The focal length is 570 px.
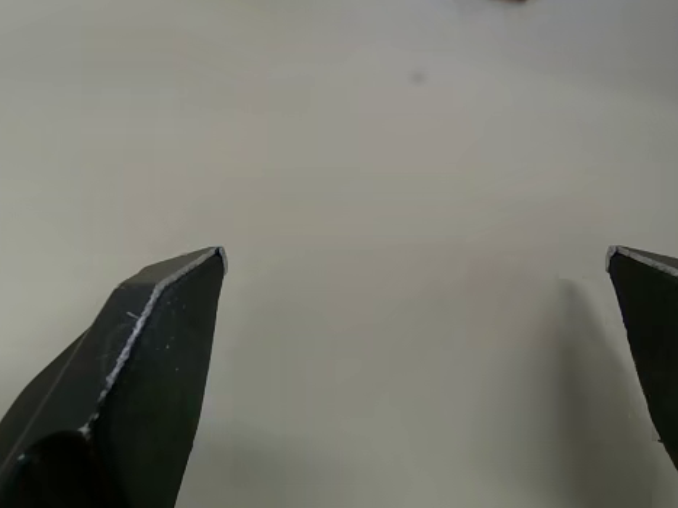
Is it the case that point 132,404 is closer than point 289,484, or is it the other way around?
point 132,404

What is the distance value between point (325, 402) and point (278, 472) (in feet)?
0.047

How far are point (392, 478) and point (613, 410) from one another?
42mm

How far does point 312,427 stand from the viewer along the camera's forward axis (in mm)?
99

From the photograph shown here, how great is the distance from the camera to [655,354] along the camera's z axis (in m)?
0.084

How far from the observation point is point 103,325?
0.070 m

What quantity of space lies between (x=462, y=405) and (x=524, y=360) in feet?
0.051

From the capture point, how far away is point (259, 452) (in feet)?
0.310

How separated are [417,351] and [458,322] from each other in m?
0.011

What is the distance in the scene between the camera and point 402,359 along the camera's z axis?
0.107 m

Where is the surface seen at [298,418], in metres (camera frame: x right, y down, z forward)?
(-0.007, 0.028, 0.099)

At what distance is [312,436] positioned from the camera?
0.320 ft

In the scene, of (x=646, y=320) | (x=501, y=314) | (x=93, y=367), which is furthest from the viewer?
(x=501, y=314)

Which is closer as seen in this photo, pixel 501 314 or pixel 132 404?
pixel 132 404

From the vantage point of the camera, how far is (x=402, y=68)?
0.518 feet

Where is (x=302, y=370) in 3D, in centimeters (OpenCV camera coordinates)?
(-0.6, 2.1, 10.4)

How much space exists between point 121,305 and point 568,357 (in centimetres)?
8.0

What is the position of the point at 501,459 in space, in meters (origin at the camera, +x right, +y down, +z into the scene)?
(0.028, 0.035, 0.097)

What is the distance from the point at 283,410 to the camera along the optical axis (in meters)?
0.099

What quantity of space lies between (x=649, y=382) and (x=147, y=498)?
0.072m

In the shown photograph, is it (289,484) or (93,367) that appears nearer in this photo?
(93,367)

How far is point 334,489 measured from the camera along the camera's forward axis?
0.093 meters

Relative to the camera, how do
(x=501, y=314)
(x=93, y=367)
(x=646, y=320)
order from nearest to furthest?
(x=93, y=367) < (x=646, y=320) < (x=501, y=314)
